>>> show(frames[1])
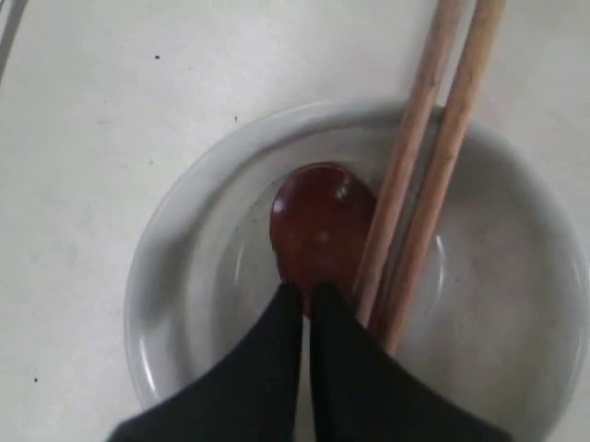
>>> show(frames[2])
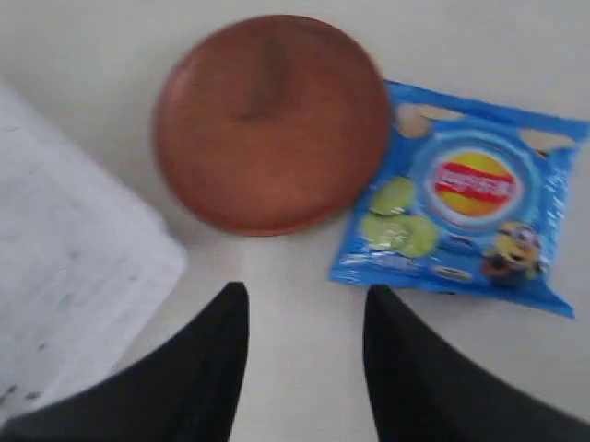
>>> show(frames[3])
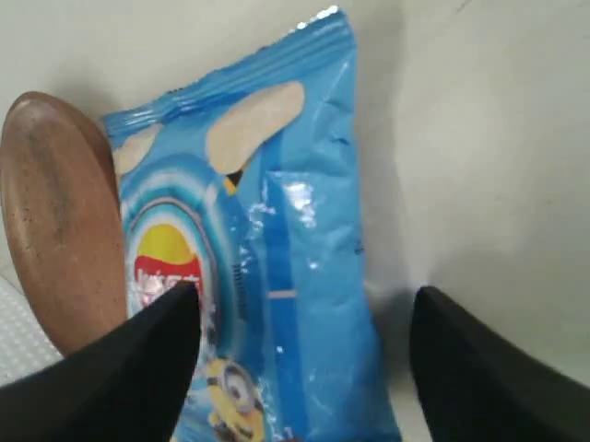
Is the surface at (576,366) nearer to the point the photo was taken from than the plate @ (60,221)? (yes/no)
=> yes
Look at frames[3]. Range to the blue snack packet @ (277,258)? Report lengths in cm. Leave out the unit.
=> 11.0
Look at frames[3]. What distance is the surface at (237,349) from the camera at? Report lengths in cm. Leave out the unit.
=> 11.9
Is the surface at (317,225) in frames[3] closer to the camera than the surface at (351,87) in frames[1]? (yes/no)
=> yes
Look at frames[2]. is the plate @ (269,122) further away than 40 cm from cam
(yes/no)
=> no
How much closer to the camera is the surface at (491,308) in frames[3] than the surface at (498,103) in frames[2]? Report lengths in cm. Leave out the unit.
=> 19.1
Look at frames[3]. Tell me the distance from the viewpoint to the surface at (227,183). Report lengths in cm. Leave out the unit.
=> 12.1
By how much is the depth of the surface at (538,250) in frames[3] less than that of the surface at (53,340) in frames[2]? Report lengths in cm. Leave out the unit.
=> 17.3
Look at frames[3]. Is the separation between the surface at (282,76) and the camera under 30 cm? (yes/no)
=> yes
